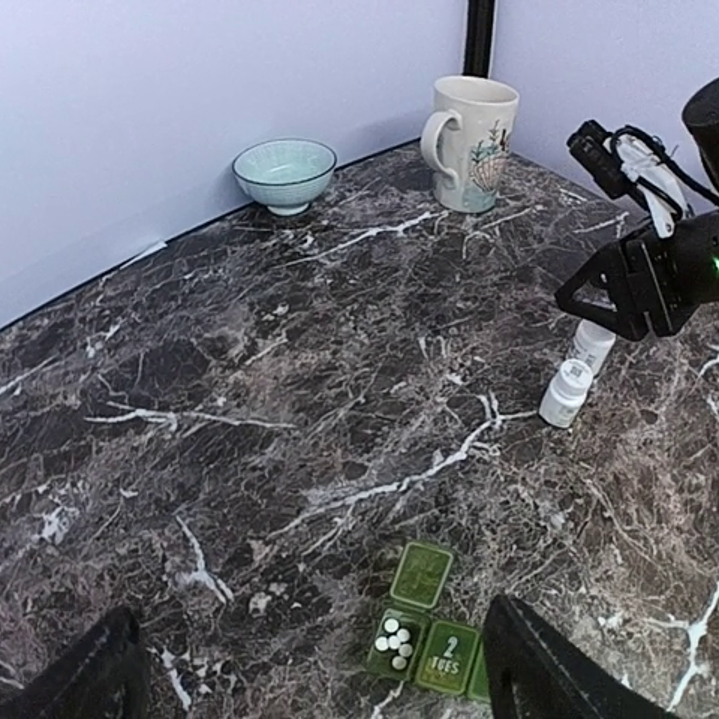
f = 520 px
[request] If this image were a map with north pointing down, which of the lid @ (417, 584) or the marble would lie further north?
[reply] the lid
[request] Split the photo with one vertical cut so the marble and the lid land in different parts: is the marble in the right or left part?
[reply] left
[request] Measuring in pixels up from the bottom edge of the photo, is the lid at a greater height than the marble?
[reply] no
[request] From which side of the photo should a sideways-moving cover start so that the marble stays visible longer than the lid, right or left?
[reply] right
